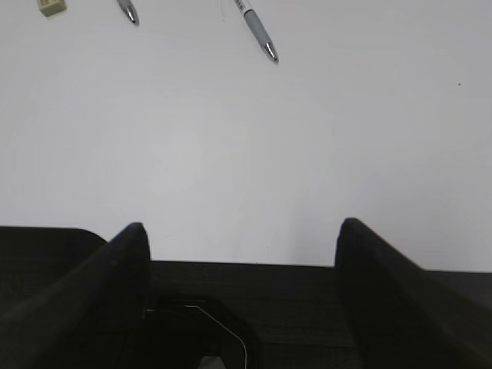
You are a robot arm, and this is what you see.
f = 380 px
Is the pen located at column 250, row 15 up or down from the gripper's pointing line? Up
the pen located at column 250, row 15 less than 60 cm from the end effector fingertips Yep
